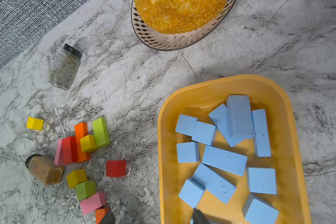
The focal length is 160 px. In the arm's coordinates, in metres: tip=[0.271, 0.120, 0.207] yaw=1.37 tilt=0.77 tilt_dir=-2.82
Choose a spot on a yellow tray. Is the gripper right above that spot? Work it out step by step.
Yellow tray: pixel (223, 81)
Spot straight below the gripper: (201, 186)
Error right in the image ≈ 0.041 m
Error up in the image ≈ 0.134 m
Image right, in the arm's axes = (cos(yaw), sin(yaw)) = (cos(1.37), sin(1.37)) = (0.199, 0.980)
Image up, in the arm's axes = (-sin(yaw), cos(yaw)) = (-0.980, 0.199)
Move = error right * image right + error up * image up = 0.041 * (0.199, 0.980) + 0.134 * (-0.980, 0.199) = (-0.123, 0.067) m
Target = tip + move = (0.271, 0.120) + (-0.123, 0.067) = (0.148, 0.187) m
Length of the move = sqrt((-0.123)^2 + 0.067^2) = 0.140 m
Lined up (within 0.02 m)? 0.140 >= 0.02, so no
